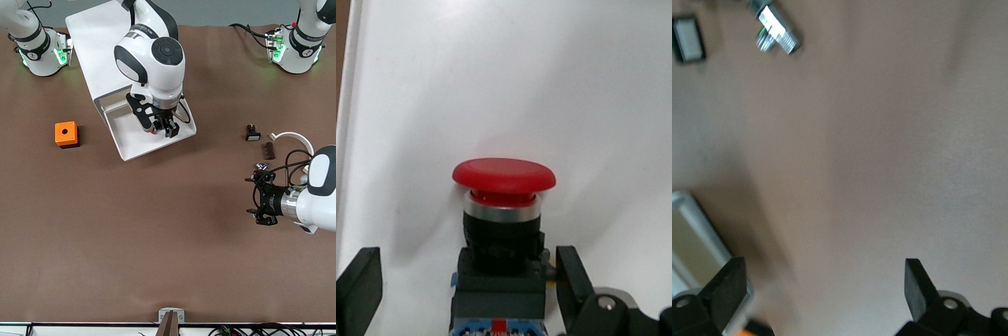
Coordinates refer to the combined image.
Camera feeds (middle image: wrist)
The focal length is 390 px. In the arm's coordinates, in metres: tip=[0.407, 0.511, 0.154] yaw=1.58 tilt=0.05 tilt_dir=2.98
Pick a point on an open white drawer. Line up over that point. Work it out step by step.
Open white drawer: at (591, 59)
Going straight down, the gripper lands at: (467, 261)
Offset right in the picture ≈ 0.054 m
Offset up in the picture ≈ 0.084 m
Picture right, in the arm's axes = (cos(yaw), sin(yaw)) = (cos(1.58), sin(1.58)) = (-0.009, 1.000)
Picture up, in the arm's axes = (-sin(yaw), cos(yaw)) = (-1.000, -0.009)
Move = offset right × picture right + offset up × picture up = 0.054 × (-0.009, 1.000) + 0.084 × (-1.000, -0.009) = (-0.084, 0.053) m
Goal = tip + move = (0.407, 0.511) + (-0.084, 0.053) = (0.323, 0.564) m
Distance to move = √((-0.084)² + 0.053²) = 0.099 m
Lined up before moving (within 0.02 m)? 0.099 ≥ 0.02, so no
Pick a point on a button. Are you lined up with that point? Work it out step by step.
Button: at (502, 258)
Going straight down, the gripper lands at: (467, 261)
Offset right in the picture ≈ 0.013 m
Offset up in the picture ≈ 0.012 m
Picture right, in the arm's axes = (cos(yaw), sin(yaw)) = (cos(1.58), sin(1.58)) = (-0.009, 1.000)
Picture up, in the arm's axes = (-sin(yaw), cos(yaw)) = (-1.000, -0.009)
Move = offset right × picture right + offset up × picture up = 0.013 × (-0.009, 1.000) + 0.012 × (-1.000, -0.009) = (-0.012, 0.013) m
Goal = tip + move = (0.407, 0.511) + (-0.012, 0.013) = (0.395, 0.524) m
Distance to move = √((-0.012)² + 0.013²) = 0.018 m
Lined up (within 0.02 m)? 0.018 < 0.02, so yes
